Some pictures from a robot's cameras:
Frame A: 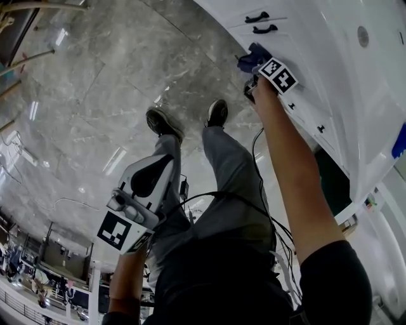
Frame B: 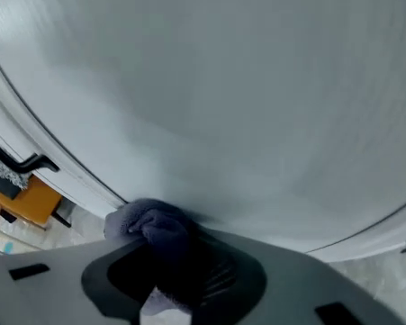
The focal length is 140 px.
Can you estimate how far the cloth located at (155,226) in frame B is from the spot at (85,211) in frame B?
That's roughly 817 mm.
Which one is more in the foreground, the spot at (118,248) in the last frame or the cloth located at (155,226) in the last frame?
the spot at (118,248) in the last frame
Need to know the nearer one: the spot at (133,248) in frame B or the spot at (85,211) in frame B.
Should be the spot at (133,248) in frame B.
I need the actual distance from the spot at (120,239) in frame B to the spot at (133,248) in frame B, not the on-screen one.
My estimate is 16 mm.
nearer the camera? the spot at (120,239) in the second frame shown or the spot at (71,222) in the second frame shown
I'd say the spot at (120,239) in the second frame shown.
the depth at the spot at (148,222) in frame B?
I'd say 88 mm.
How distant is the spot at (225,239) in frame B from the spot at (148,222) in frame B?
roughly 55 mm
